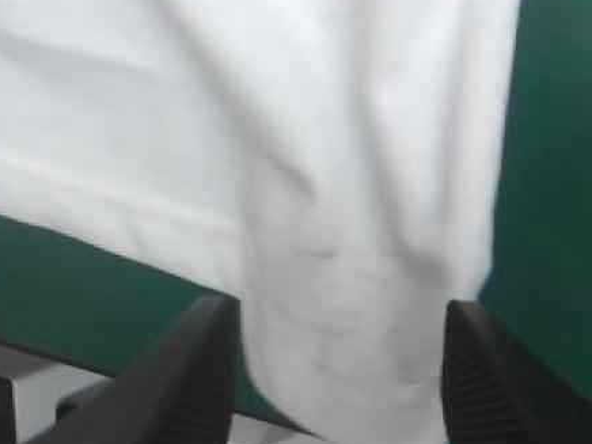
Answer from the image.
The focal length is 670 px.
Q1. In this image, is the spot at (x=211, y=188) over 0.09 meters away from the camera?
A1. yes

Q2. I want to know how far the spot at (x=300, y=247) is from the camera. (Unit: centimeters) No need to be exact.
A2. 18 centimeters

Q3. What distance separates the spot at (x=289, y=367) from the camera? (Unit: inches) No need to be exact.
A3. 8 inches

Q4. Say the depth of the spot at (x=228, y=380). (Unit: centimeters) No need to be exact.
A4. 12 centimeters

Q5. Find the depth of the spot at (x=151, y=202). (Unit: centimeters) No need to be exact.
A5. 19 centimeters

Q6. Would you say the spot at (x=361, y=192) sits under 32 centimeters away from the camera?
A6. yes

